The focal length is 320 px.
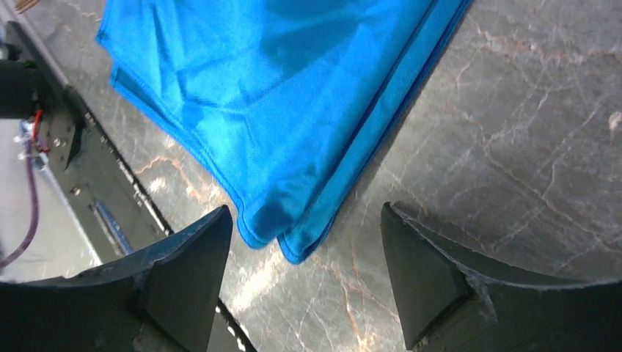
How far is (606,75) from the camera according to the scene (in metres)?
0.105

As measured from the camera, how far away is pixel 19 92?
12.89 inches

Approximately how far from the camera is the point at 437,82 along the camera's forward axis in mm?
134

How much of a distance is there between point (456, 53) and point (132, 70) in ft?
0.785

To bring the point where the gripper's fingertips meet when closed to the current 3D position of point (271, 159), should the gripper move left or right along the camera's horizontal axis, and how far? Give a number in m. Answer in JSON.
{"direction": "left", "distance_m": 0.019}

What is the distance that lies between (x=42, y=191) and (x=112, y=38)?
26.2cm

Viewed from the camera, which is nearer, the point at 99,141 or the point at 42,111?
the point at 99,141

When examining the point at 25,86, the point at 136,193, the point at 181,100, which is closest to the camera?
the point at 181,100

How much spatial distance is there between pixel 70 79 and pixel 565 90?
407 millimetres

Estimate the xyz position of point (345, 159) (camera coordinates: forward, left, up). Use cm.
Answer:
(15.2, -1.7, 0.8)

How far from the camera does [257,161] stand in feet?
0.605

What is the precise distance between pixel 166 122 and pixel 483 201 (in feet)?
0.708

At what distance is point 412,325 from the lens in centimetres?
10.6

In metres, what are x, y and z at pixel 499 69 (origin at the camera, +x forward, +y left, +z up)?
(0.121, -0.073, 0.042)

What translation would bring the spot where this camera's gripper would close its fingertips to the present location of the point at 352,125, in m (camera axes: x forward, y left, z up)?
(-0.004, -0.021, 0.041)

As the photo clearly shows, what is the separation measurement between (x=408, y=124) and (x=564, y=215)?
0.068 metres

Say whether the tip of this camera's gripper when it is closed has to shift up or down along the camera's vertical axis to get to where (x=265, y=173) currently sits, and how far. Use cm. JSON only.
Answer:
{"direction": "up", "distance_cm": 1.9}

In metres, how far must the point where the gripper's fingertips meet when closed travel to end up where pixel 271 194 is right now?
0.027

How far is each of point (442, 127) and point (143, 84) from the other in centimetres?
22.5

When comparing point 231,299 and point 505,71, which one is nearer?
point 505,71

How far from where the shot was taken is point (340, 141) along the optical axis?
0.489ft

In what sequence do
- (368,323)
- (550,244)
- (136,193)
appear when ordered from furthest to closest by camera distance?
(136,193), (368,323), (550,244)

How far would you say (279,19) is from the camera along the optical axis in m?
0.166

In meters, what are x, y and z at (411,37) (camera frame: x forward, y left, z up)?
(0.130, -0.042, 0.058)

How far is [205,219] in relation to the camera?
4.87 inches

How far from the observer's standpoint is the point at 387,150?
15.0 cm

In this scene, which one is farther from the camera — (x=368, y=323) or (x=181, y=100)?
(x=181, y=100)
